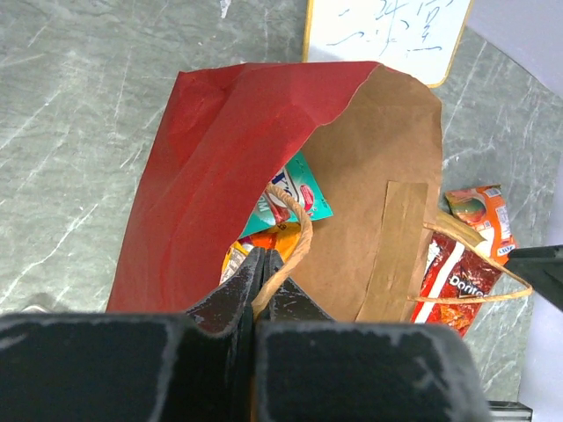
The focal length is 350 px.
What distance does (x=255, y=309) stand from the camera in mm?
86

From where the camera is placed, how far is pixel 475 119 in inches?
26.47

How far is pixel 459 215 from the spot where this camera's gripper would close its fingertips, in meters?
0.574

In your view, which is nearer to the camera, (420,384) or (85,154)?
(420,384)

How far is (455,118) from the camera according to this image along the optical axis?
648mm

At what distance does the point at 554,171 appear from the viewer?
79.8 cm

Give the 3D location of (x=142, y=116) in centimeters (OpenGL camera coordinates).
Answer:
(-16.7, 11.8, -41.5)

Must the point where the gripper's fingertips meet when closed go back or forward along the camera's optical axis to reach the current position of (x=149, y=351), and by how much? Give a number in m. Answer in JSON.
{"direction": "back", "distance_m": 0.116}

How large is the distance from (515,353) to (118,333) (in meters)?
0.942

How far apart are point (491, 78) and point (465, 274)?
1.395 feet

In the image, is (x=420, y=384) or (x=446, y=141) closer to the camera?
(x=420, y=384)

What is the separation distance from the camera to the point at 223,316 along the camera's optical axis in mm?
79

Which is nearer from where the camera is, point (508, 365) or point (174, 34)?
point (174, 34)

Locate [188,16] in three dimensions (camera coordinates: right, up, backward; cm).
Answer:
(-11.7, 25.2, -43.5)

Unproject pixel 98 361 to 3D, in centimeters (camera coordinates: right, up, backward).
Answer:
(-1.7, -1.4, -3.2)

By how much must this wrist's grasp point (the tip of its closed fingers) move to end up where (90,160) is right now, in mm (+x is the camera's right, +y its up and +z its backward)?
(-220, 80, -242)

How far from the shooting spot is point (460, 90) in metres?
0.653

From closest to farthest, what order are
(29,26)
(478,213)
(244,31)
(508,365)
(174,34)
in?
(29,26)
(174,34)
(244,31)
(478,213)
(508,365)

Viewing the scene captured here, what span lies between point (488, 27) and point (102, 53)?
2.243 feet

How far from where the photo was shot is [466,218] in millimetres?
621

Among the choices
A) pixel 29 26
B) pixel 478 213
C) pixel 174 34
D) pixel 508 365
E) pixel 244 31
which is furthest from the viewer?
pixel 508 365

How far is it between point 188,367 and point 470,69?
78.7 centimetres

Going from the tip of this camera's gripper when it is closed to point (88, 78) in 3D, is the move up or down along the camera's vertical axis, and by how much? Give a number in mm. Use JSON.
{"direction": "up", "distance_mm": 173}

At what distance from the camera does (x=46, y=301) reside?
376 millimetres

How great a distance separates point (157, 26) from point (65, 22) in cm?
9.9

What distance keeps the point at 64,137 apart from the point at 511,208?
0.817m

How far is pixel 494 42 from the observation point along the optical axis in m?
0.690
